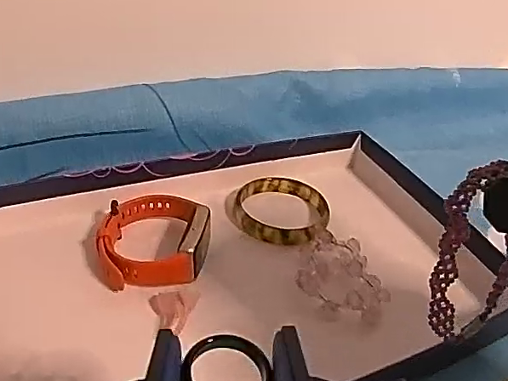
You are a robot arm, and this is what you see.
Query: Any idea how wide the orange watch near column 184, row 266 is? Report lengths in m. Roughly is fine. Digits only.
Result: 0.06
